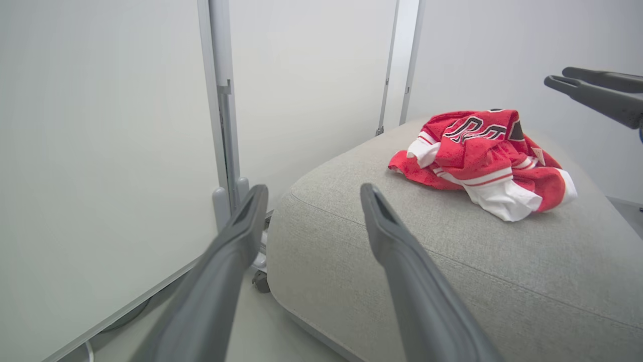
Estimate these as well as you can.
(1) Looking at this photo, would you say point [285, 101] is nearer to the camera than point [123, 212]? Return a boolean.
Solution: False
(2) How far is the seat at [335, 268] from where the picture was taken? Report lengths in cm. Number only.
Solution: 35.9
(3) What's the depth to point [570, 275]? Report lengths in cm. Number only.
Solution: 24.7
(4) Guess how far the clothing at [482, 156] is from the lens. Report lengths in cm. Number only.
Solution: 31.9
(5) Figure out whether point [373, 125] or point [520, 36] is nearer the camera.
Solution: point [520, 36]
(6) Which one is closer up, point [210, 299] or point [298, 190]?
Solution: point [210, 299]
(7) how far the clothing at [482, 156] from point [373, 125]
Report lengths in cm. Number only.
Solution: 119.8
